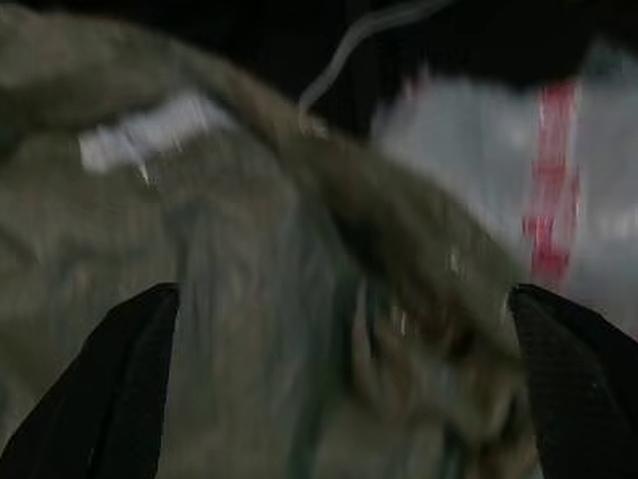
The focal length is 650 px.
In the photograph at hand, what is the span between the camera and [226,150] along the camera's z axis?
1.427ft

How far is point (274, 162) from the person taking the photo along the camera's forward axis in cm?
44.2

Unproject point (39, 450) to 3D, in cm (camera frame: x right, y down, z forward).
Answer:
(-3.2, 2.4, 7.3)

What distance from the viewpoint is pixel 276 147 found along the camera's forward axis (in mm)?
486

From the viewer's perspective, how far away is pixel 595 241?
0.671 meters

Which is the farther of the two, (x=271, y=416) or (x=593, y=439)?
(x=271, y=416)

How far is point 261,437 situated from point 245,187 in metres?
0.159

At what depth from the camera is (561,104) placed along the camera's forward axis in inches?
31.25

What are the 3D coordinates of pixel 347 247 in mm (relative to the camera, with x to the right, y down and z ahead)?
(21, 5, 503)

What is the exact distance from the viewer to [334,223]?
20.26 inches

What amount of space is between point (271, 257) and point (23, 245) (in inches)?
6.47

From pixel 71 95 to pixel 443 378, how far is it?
0.327 metres

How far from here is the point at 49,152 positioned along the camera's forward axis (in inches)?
17.60

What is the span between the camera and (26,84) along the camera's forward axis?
1.435 ft

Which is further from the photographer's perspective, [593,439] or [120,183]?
[120,183]

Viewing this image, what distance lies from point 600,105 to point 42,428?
2.601 ft

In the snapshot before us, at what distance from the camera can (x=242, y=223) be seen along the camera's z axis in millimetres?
418

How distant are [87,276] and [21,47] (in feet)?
0.580

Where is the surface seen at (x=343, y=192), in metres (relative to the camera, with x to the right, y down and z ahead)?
(0.019, -0.037, 0.511)

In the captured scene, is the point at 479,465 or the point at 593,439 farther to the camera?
the point at 479,465

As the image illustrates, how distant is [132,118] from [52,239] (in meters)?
0.100
